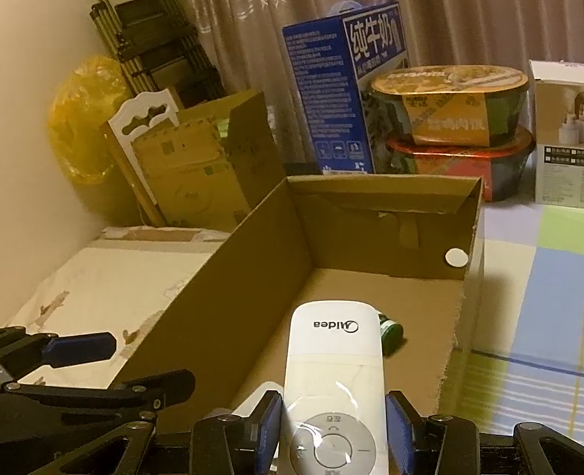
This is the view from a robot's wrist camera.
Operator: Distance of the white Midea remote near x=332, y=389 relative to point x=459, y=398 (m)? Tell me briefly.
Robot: Straight line: 0.204 m.
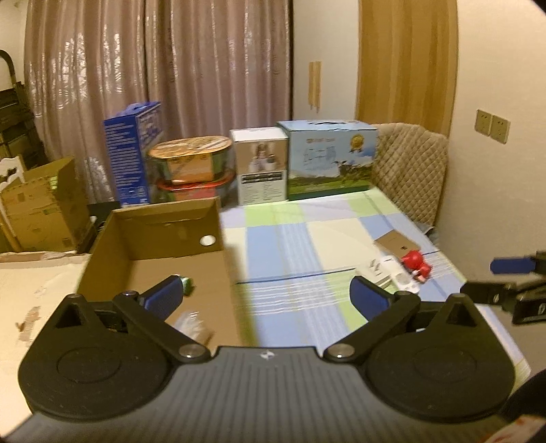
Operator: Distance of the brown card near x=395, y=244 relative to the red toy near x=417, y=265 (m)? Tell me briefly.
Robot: Straight line: 0.095 m.
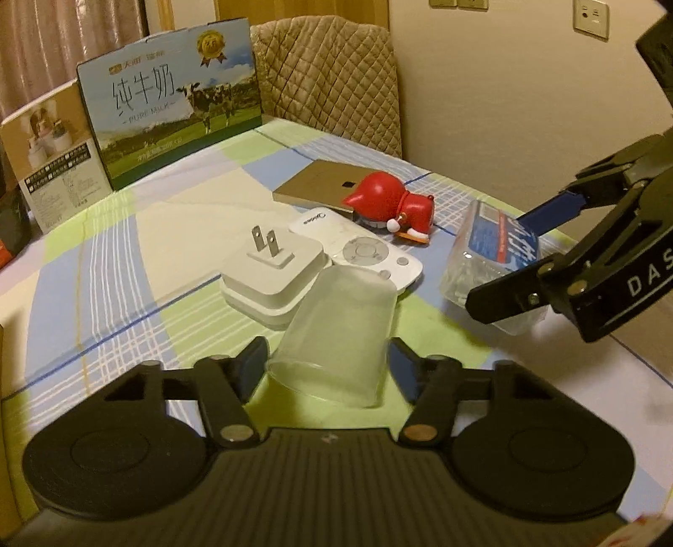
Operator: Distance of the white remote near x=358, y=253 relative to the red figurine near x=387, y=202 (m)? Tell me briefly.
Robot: Straight line: 0.050 m.
